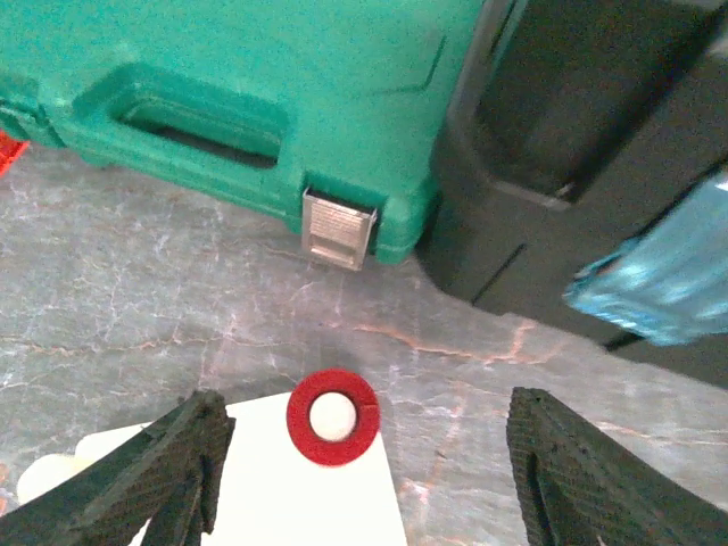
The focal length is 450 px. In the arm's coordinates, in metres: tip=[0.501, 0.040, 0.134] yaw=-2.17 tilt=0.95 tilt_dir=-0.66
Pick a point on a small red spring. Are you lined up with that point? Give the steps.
Small red spring: at (332, 418)
Spot straight below the gripper: (363, 458)
Gap right in the picture ≈ -0.010 m
Gap up in the picture ≈ 0.011 m
Picture right, in the arm's axes = (cos(yaw), sin(yaw)) = (cos(-2.17), sin(-2.17)) = (-0.564, -0.826)
Picture up, in the arm's axes = (-sin(yaw), cos(yaw)) = (0.826, -0.564)
Move = gap right * picture right + gap up * picture up = -0.010 * (-0.564, -0.826) + 0.011 * (0.826, -0.564) = (0.015, 0.002) m
Goal = tip + move = (0.501, 0.040) + (0.015, 0.002) = (0.516, 0.042) m
Length of the move = sqrt(0.015^2 + 0.002^2) = 0.015 m
Lined up (within 0.02 m)? 0.015 < 0.02, so yes
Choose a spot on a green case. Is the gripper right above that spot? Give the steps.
Green case: at (228, 68)
Spot straight below the gripper: (363, 458)
Gap right in the picture ≈ -0.067 m
Gap up in the picture ≈ 0.175 m
Picture right, in the arm's axes = (cos(yaw), sin(yaw)) = (cos(-2.17), sin(-2.17)) = (-0.564, -0.826)
Picture up, in the arm's axes = (-sin(yaw), cos(yaw)) = (0.826, -0.564)
Move = gap right * picture right + gap up * picture up = -0.067 * (-0.564, -0.826) + 0.175 * (0.826, -0.564) = (0.182, -0.043) m
Goal = tip + move = (0.501, 0.040) + (0.182, -0.043) = (0.683, -0.003) m
Length of the move = sqrt(0.182^2 + (-0.043)^2) = 0.187 m
Lined up (within 0.02 m)? 0.187 >= 0.02, so no
